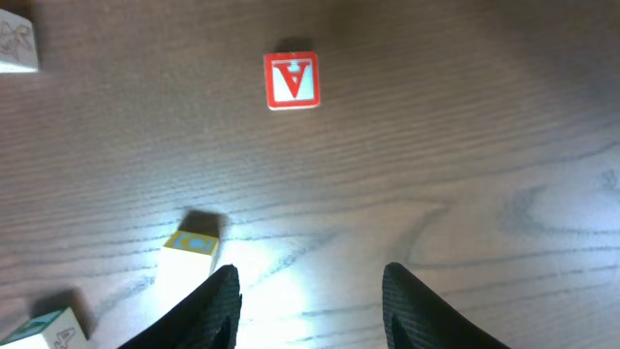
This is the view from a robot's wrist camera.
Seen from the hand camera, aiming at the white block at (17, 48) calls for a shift up.
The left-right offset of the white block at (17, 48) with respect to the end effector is 6in left.
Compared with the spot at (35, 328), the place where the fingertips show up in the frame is higher.
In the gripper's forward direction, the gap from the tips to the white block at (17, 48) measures 5in.
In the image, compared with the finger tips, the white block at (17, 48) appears higher.
